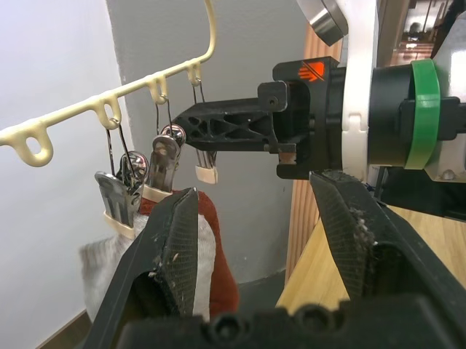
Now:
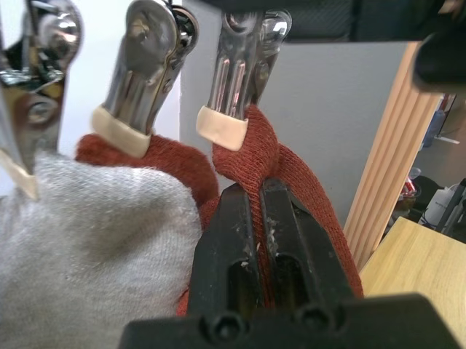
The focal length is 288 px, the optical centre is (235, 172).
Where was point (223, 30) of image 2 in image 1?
[177, 139]
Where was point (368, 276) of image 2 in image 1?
[314, 242]
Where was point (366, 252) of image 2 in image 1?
[309, 225]
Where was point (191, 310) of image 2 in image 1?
on the gripper
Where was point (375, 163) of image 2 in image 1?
hidden
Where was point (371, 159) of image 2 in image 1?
hidden
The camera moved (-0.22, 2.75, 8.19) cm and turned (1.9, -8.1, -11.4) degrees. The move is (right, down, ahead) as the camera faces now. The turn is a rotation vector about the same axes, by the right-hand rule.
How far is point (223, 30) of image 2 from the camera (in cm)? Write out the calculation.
Same point in image 1: (177, 139)
Lens distortion: small
With the camera's turn undone = (177, 139) rotated by (-1.9, 8.1, 11.4) degrees = (225, 142)
Shift in y = 142 − 30 = 112 px
Pixels from centre = 142 − 172 = -30 px
Depth = (focal length × move down − pixels from centre × move ahead) ÷ shift = (288 × 2.75 − (-30) × 8.19) ÷ 112 = (792 − (-245.7)) ÷ 112 = 1037.7 ÷ 112 = 9.3 cm
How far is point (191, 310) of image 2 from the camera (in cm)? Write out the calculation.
Same point in image 1: it moves with the camera, so can't triangulate
Depth by eye ≈ 6.1 cm
